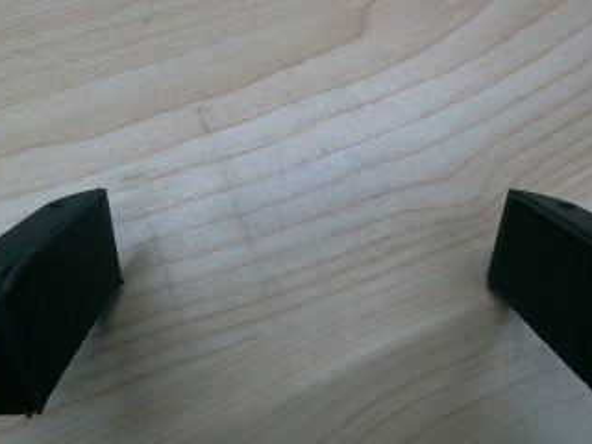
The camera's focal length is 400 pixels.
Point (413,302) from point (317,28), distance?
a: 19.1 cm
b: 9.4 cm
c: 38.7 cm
b
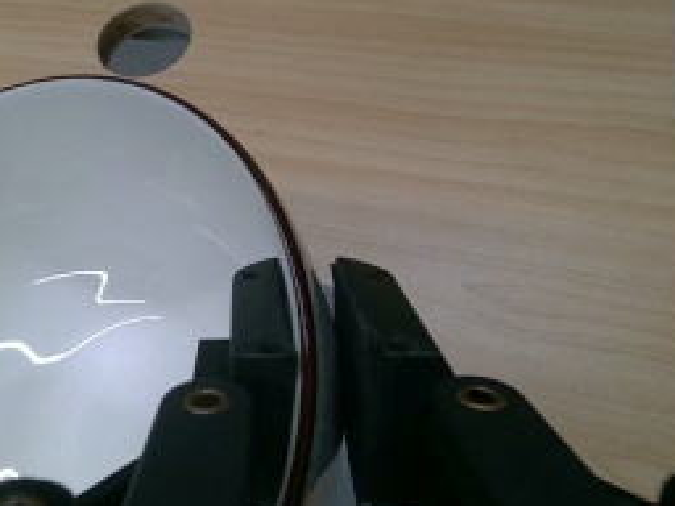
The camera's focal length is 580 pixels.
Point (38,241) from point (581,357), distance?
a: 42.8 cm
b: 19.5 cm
b
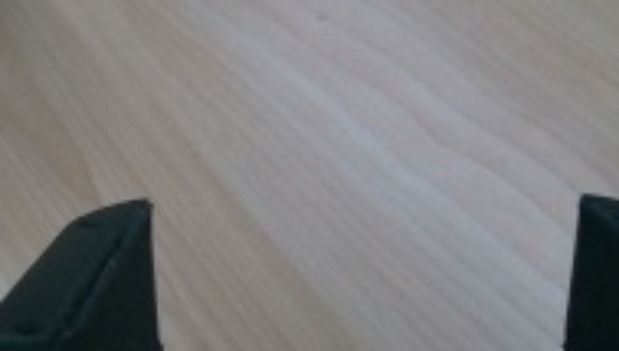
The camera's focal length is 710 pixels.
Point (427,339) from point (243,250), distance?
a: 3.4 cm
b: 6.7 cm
b
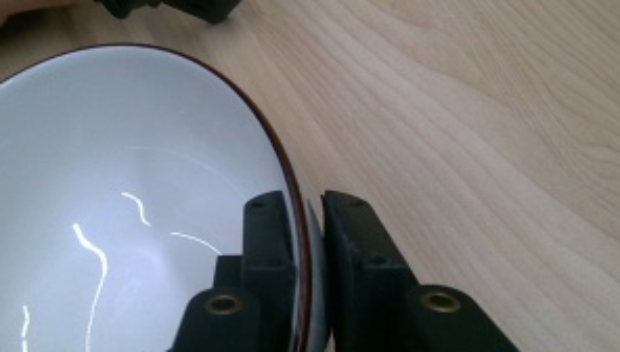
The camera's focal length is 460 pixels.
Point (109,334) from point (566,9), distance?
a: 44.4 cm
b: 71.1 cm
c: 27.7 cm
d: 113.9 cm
c
